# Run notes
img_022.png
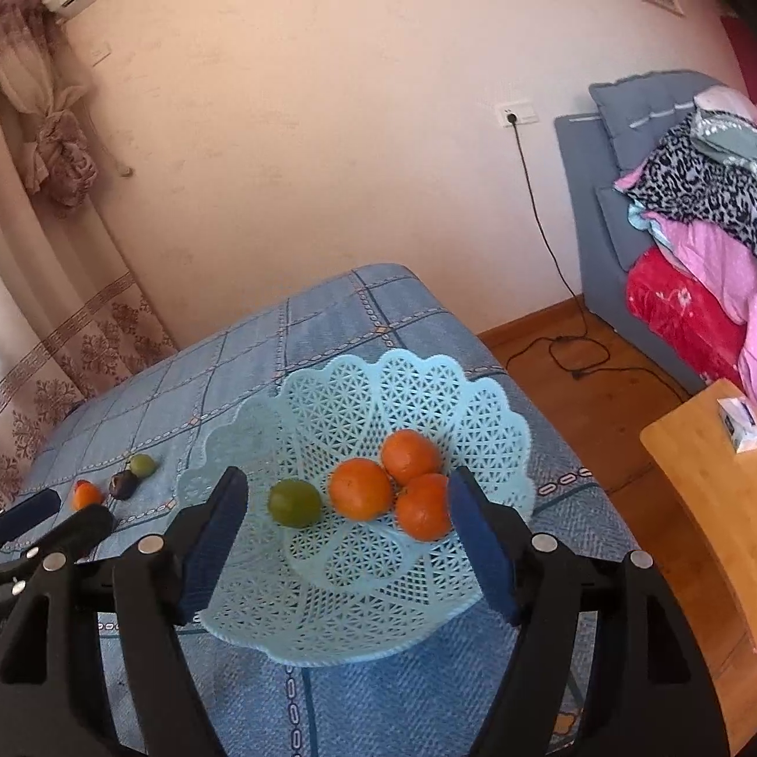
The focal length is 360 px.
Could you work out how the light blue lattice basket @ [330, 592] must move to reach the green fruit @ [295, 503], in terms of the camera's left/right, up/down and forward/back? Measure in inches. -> left: 0.9 in, up: 1.8 in, forward: 1.2 in
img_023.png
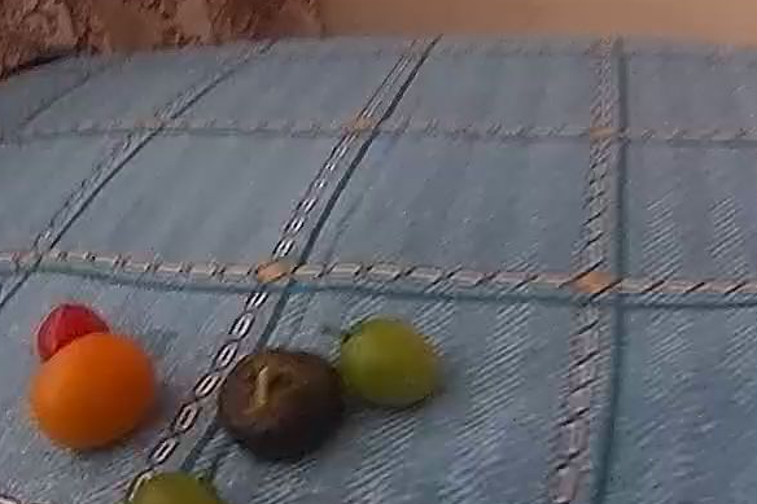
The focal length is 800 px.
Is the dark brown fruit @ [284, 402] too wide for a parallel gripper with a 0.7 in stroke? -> yep
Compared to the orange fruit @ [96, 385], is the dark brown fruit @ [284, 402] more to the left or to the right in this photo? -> right
